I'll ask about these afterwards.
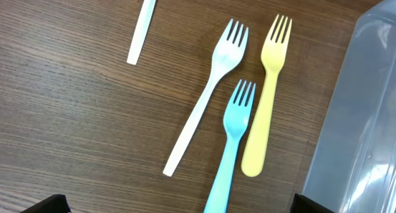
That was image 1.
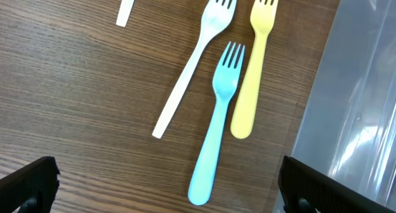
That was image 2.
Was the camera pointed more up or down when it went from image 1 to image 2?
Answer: down
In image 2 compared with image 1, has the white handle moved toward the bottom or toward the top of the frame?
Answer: toward the top
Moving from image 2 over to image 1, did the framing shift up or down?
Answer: up
